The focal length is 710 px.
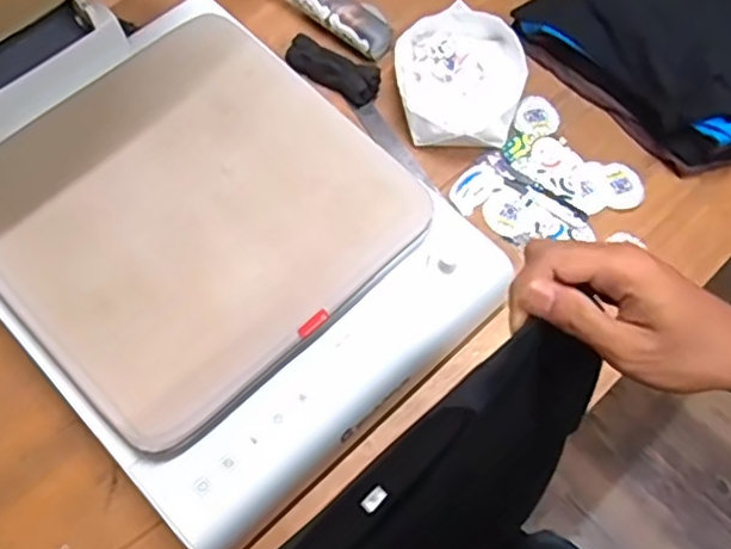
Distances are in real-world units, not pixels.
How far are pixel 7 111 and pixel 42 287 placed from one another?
0.230 m

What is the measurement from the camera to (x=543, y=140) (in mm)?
885

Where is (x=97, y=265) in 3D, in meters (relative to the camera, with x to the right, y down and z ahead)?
(-0.269, -0.008, 0.735)

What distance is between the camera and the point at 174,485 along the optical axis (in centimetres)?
65.7

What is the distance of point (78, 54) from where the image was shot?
851mm

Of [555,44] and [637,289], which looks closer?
[637,289]

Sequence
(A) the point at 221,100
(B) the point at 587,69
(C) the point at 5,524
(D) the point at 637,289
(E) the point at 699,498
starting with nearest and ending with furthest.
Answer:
(D) the point at 637,289
(C) the point at 5,524
(A) the point at 221,100
(B) the point at 587,69
(E) the point at 699,498

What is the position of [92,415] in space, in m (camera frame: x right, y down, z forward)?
(-0.262, 0.136, 0.695)

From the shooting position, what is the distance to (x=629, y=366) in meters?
0.367

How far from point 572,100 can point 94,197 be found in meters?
0.591

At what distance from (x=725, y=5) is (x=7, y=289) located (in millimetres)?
1074

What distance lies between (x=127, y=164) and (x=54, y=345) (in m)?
0.208

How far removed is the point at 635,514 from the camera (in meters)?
1.437

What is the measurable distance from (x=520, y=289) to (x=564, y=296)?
0.077ft

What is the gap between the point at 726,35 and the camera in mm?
1118

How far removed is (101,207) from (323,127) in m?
0.249

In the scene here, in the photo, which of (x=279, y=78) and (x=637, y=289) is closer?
(x=637, y=289)

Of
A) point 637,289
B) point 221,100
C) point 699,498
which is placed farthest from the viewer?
point 699,498

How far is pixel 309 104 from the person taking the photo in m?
0.817

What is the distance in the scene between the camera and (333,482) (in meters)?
0.740

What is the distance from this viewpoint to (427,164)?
0.893 metres

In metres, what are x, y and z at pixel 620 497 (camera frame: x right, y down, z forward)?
(0.538, 0.468, 1.451)
